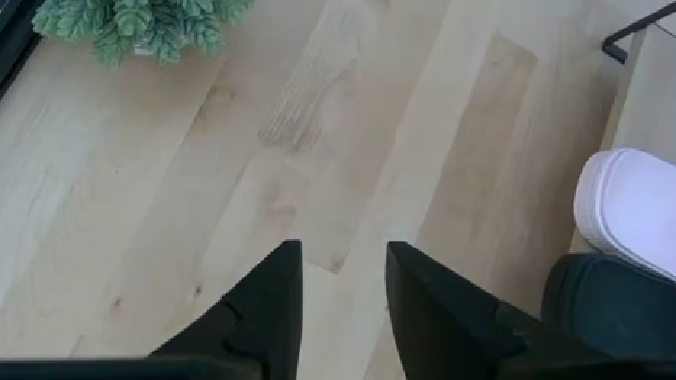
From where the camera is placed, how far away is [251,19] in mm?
349

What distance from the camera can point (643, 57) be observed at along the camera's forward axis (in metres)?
0.41

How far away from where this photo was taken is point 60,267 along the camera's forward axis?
0.938 feet

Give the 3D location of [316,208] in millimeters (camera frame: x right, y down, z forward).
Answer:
(-16, 13, 346)

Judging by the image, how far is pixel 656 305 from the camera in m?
0.34

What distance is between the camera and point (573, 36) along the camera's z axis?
45.0 centimetres

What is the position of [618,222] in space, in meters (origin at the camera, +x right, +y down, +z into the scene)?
(0.192, 0.022, 0.334)

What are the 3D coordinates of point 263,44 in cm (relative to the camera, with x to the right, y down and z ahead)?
(-5.7, -11.0, 35.0)

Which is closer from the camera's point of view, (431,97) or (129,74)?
(129,74)

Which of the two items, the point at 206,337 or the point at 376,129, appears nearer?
the point at 206,337

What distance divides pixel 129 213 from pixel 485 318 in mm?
282

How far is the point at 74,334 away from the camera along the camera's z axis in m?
0.28

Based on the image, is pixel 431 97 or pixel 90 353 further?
pixel 431 97

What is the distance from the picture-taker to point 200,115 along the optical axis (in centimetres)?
32.7

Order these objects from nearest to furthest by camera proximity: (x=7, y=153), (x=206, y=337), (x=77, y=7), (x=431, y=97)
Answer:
1. (x=206, y=337)
2. (x=77, y=7)
3. (x=7, y=153)
4. (x=431, y=97)

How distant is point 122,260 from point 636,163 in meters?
0.36

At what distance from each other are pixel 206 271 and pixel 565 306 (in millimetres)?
239

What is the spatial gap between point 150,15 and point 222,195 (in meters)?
0.14

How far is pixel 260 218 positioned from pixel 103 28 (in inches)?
6.18

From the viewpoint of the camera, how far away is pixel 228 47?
1.117 feet

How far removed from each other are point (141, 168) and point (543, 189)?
12.82 inches

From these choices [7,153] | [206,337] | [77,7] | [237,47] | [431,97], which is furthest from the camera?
[431,97]

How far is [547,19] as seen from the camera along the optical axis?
0.44 m
